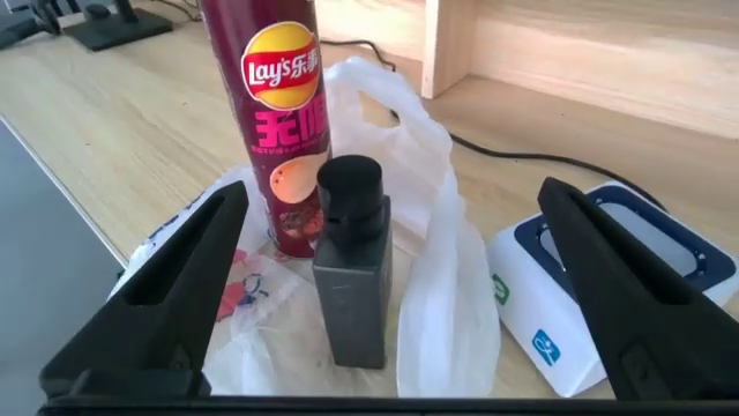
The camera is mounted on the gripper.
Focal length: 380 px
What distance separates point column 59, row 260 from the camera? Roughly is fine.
1413 mm
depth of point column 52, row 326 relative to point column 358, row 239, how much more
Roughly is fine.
1011 mm
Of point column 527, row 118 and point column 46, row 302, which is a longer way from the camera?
point column 46, row 302
